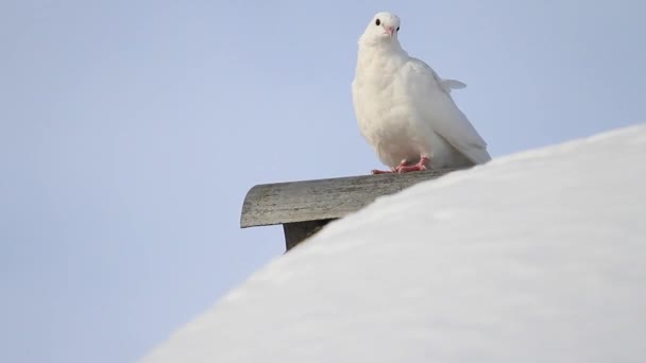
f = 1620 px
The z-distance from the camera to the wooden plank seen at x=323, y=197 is 89.9 inches.
